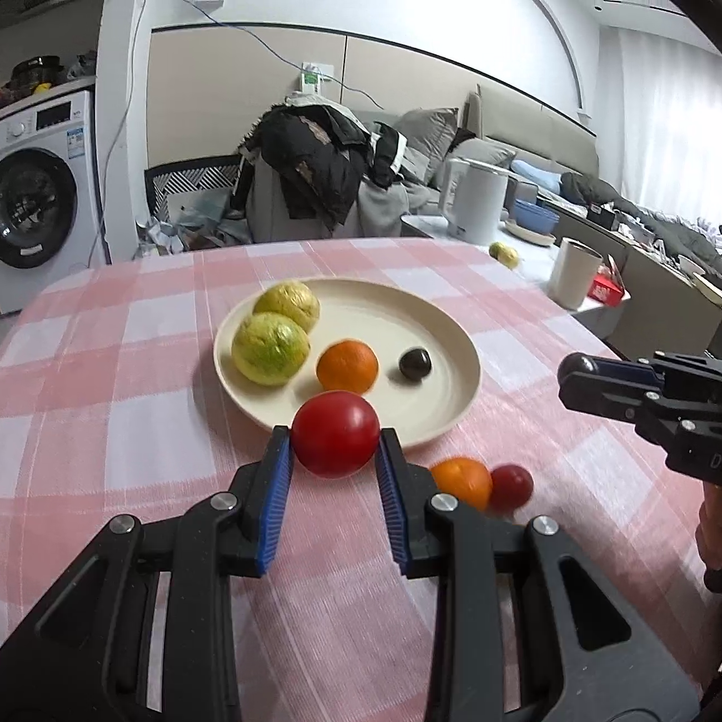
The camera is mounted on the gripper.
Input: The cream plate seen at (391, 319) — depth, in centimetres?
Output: Around 31.6 cm
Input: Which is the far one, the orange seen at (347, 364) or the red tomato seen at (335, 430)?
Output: The orange
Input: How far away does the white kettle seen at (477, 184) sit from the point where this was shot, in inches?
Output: Around 29.8 in
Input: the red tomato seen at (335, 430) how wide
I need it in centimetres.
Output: Around 3.1 cm
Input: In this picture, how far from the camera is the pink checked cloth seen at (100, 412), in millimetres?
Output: Around 202 mm
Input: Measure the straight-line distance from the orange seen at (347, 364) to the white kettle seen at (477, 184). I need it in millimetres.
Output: Around 782 mm
